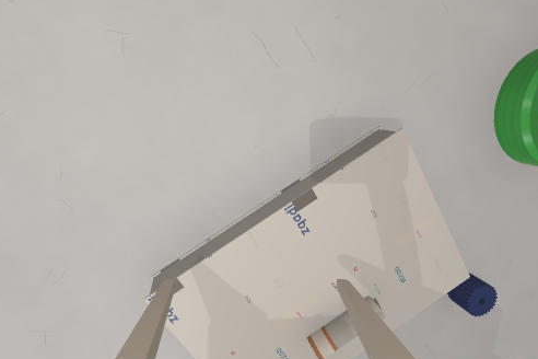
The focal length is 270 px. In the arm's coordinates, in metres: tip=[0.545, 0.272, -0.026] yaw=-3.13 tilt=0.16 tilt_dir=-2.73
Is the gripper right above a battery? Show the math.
Battery: at (337, 333)
Going straight down, the gripper lands at: (244, 247)
Gap right in the picture ≈ 0.058 m
Gap up in the picture ≈ -0.056 m
Picture right, in the arm's axes = (cos(yaw), sin(yaw)) = (cos(-3.13), sin(-3.13)) = (-1.000, -0.012)
Picture up, in the arm's axes = (-sin(yaw), cos(yaw)) = (0.012, -1.000)
Move = gap right × picture right + gap up × picture up = 0.058 × (-1.000, -0.012) + (-0.056) × (0.012, -1.000) = (-0.059, 0.055) m
Target = tip + move = (0.545, 0.272) + (-0.059, 0.055) = (0.486, 0.327) m
Length of the move = √((-0.059)² + 0.055²) = 0.081 m
Lined up (within 0.02 m)? 0.081 ≥ 0.02, so no
